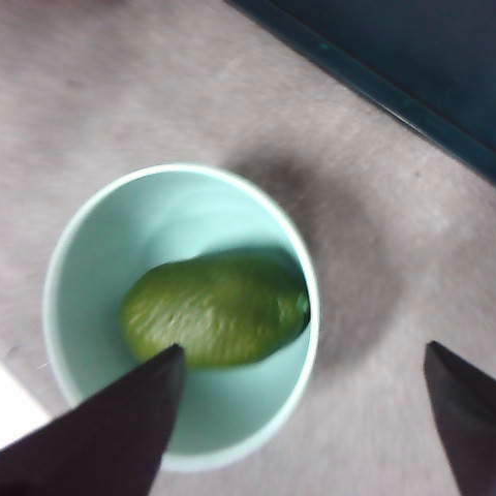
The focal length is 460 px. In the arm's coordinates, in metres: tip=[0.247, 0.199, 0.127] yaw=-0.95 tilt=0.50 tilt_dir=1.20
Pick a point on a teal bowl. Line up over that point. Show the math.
Teal bowl: pixel (162, 214)
Going straight down, the gripper lands at: (365, 318)
Offset right in the image ≈ -0.091 m
Offset up in the image ≈ 0.049 m
Image right, in the arm's axes = (cos(yaw), sin(yaw)) = (cos(-0.95), sin(-0.95)) = (0.582, -0.813)
Image up, in the arm's axes = (-sin(yaw), cos(yaw)) = (0.813, 0.582)
Move = offset right × image right + offset up × image up = -0.091 × (0.582, -0.813) + 0.049 × (0.813, 0.582) = (-0.013, 0.103) m
New position = tip + move = (0.247, 0.199) + (-0.013, 0.103) = (0.234, 0.302) m
Distance to move = √((-0.013)² + 0.103²) = 0.104 m
Lined up already (within 0.02 m)? 0.104 ≥ 0.02, so no
